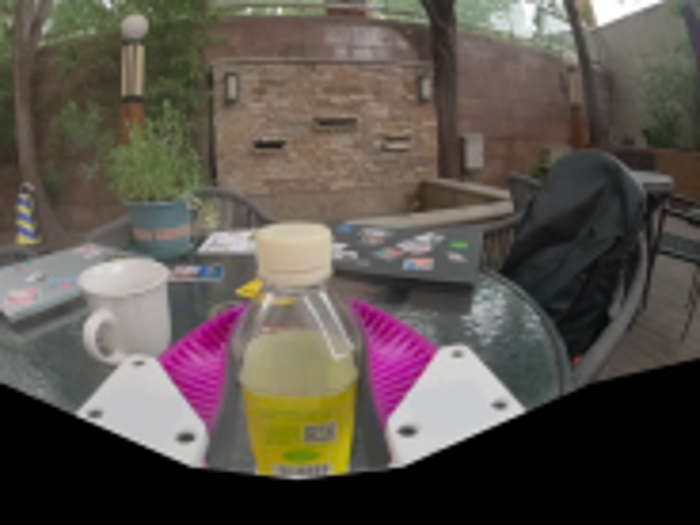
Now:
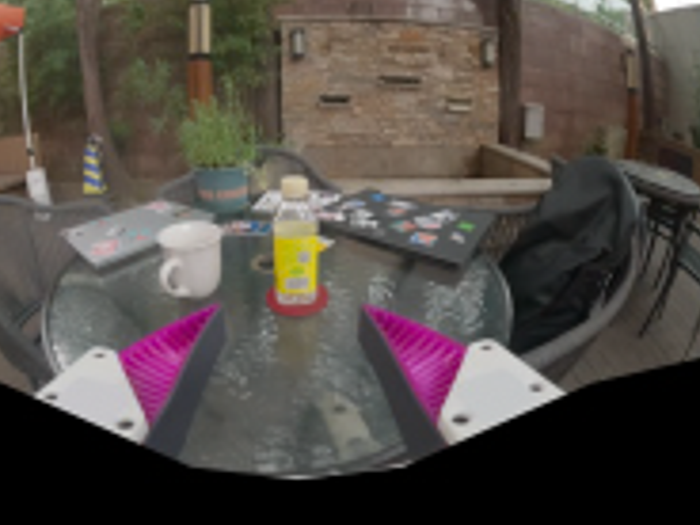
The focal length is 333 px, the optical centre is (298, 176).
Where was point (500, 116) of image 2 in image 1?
[439, 149]
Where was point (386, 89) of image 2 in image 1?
[321, 131]
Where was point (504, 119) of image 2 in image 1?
[443, 153]
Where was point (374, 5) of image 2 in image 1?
[308, 47]
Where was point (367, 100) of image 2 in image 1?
[302, 144]
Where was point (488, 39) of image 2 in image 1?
[424, 75]
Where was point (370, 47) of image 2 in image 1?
[305, 89]
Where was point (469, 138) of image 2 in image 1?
[409, 175]
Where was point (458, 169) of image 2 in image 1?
[400, 206]
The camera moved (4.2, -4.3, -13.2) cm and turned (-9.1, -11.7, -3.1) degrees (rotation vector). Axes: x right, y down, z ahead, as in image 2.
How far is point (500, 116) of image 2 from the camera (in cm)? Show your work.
Match in image 1: (439, 149)
Lens distortion: too large to triangulate
Depth ≈ 335.5 cm
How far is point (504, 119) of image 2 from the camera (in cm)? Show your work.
Match in image 1: (443, 153)
Lens distortion: too large to triangulate
Depth ≈ 334.2 cm
